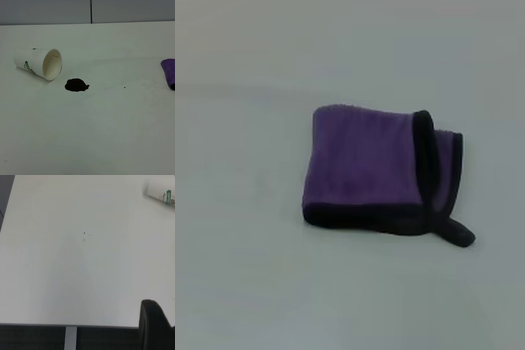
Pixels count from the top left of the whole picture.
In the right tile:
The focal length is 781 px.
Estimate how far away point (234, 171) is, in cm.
60.9
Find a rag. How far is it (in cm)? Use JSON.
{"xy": [378, 171], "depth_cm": 59.4}
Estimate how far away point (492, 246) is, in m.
0.58
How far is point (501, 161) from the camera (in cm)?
62.2
